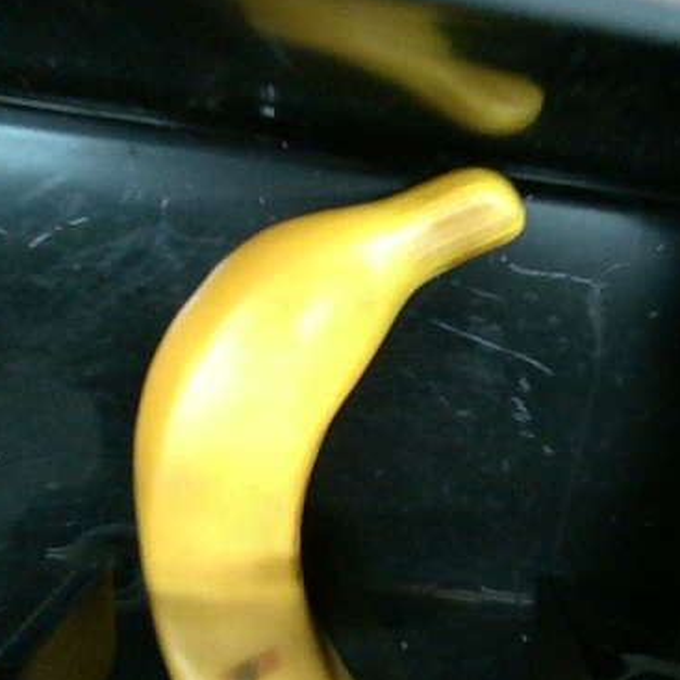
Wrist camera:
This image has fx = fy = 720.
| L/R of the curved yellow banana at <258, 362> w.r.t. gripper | Left |
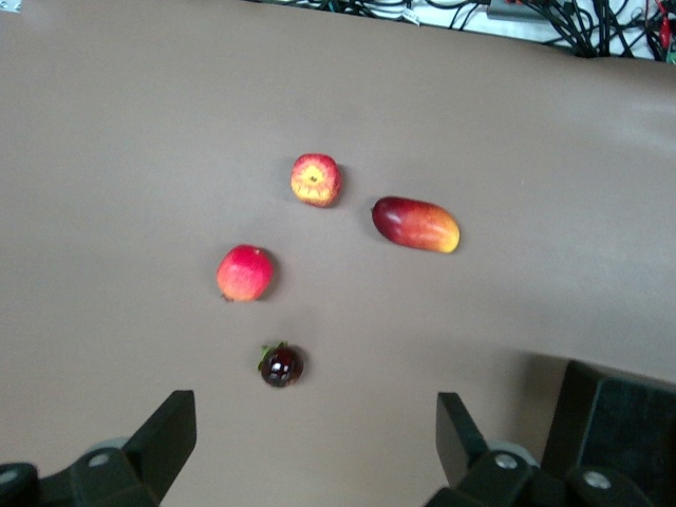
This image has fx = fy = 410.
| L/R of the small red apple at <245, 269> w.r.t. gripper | Left |
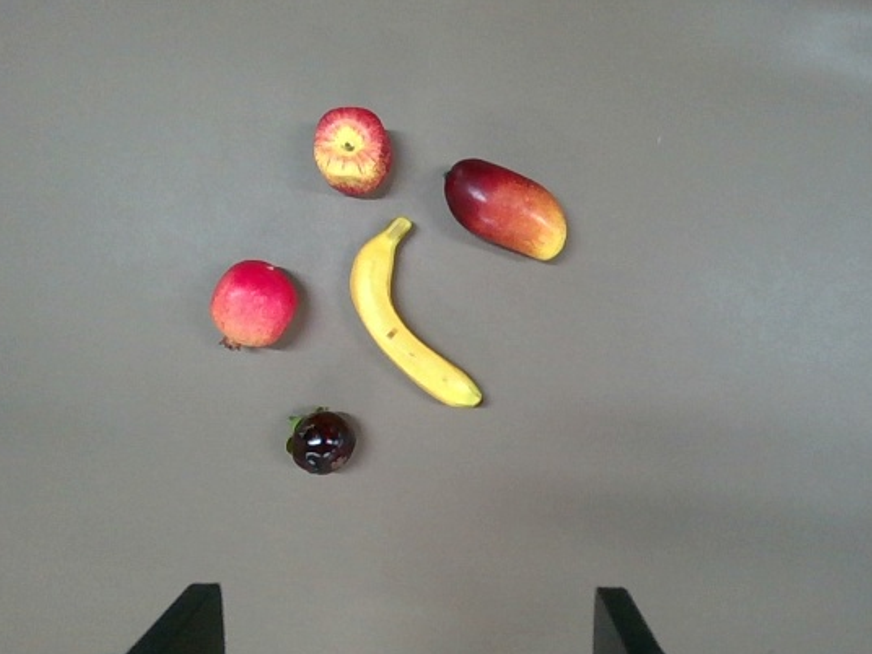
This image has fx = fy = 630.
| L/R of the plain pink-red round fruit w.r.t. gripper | Left |
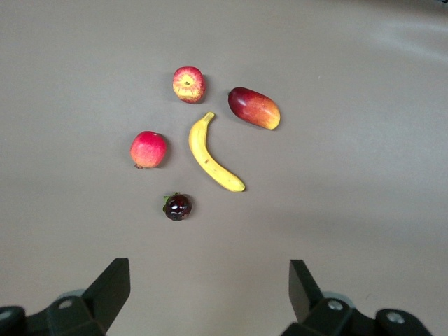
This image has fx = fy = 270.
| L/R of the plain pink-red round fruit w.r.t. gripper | Left |
